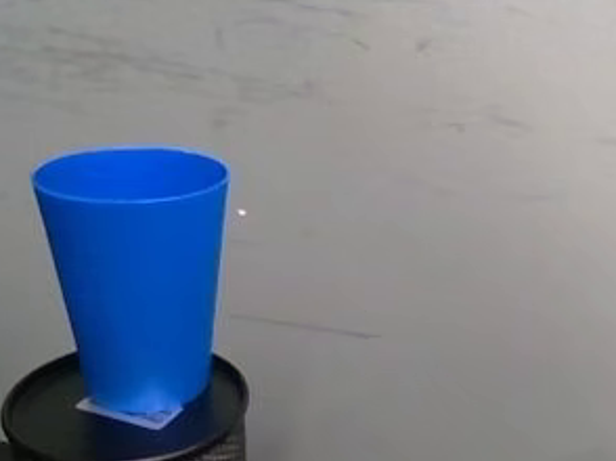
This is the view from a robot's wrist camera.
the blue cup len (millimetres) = 94
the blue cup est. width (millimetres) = 50
